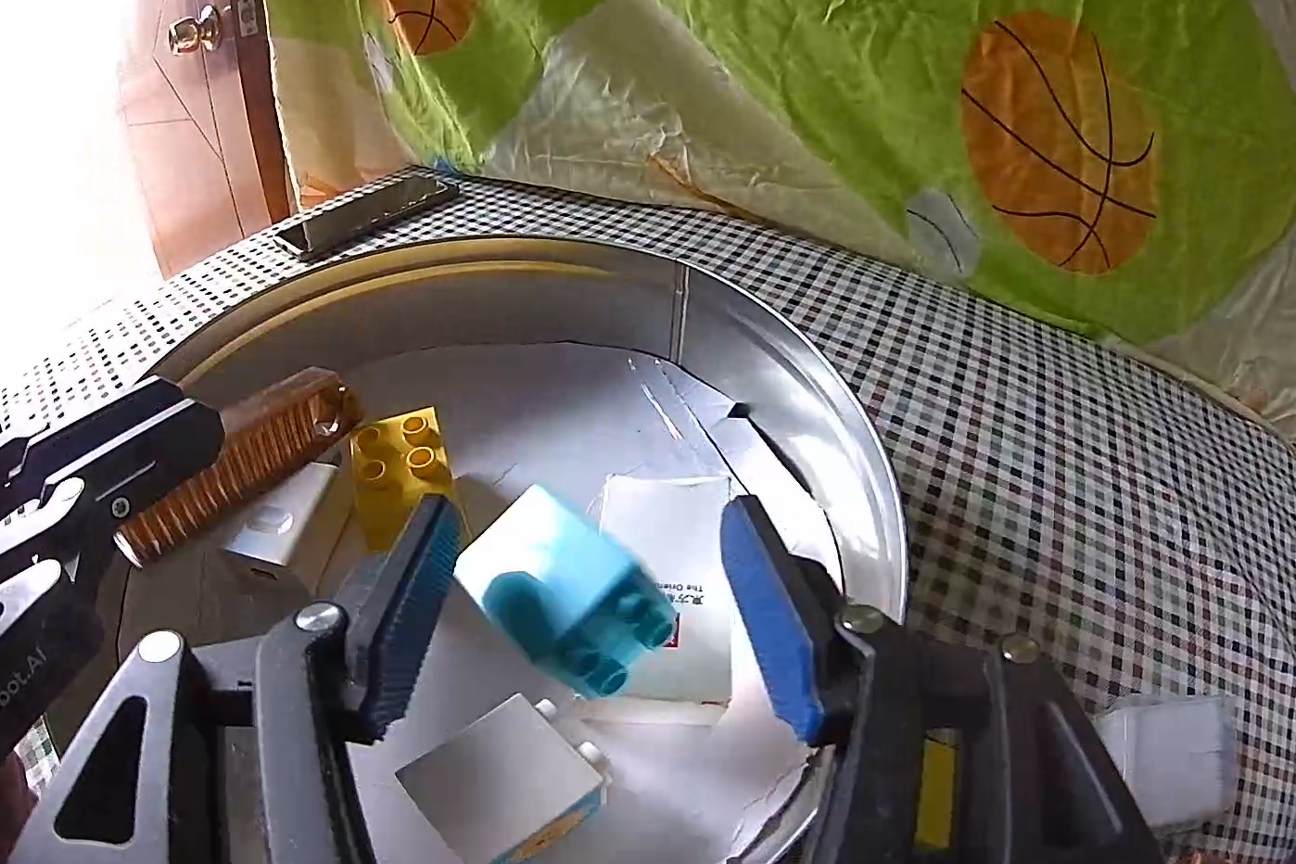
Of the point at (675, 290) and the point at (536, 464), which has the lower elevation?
point at (536, 464)

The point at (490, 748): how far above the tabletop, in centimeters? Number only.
3.3

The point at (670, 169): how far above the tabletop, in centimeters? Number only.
3.2

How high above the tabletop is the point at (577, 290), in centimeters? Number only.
3.5

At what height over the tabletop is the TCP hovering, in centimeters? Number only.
6.1

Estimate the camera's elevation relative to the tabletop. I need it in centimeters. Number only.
16.9

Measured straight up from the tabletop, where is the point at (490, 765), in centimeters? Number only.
3.4

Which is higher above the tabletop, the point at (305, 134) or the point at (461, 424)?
point at (305, 134)

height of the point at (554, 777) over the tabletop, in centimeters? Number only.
3.4

